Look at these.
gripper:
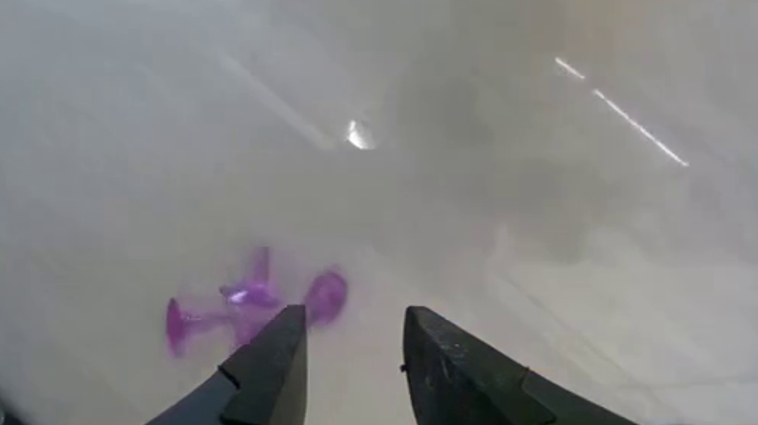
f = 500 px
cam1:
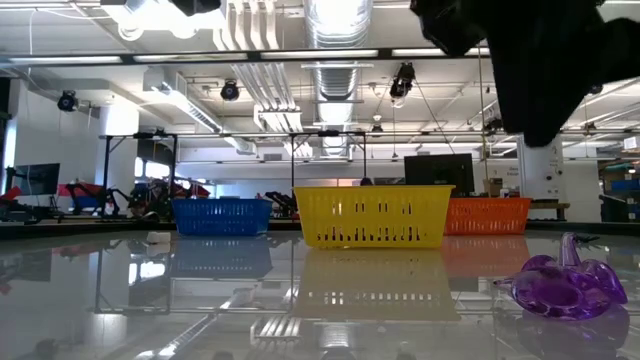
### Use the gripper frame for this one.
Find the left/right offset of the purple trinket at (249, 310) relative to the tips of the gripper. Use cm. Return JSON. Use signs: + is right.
{"right_cm": -3.8}

